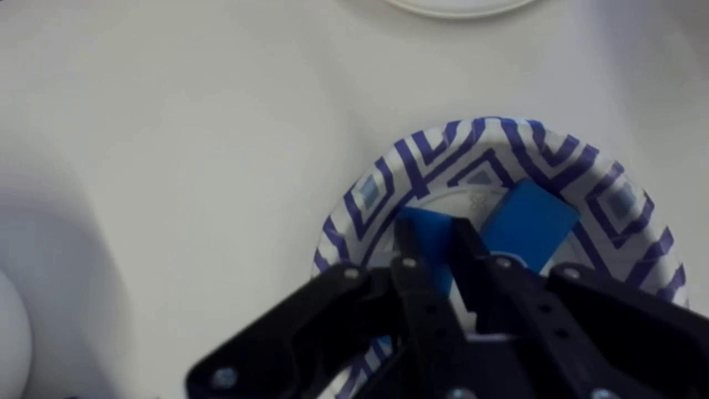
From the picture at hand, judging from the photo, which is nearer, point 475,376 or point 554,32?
point 475,376

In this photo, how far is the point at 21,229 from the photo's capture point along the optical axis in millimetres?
226

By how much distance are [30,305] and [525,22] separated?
12.06 inches

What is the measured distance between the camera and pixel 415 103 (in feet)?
0.701

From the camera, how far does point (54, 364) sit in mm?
220

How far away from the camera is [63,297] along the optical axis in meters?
0.222

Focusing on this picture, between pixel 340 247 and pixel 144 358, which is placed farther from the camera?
pixel 144 358

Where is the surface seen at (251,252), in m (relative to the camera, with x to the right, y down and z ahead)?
(-0.056, 0.027, 0.215)

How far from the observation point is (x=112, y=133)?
22.4cm

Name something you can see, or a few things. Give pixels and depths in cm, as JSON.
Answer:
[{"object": "blue block", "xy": [429, 219], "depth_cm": 16.7}]

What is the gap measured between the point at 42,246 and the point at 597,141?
301 mm

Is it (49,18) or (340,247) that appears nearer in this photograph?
(340,247)

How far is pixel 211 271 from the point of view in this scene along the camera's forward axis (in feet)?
0.708

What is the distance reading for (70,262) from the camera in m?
0.222

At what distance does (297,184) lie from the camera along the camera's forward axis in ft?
0.706

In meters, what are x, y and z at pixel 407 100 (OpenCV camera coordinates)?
(0.027, -0.053, 0.214)

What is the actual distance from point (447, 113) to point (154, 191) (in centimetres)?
16.2

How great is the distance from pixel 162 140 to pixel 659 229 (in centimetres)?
23.9
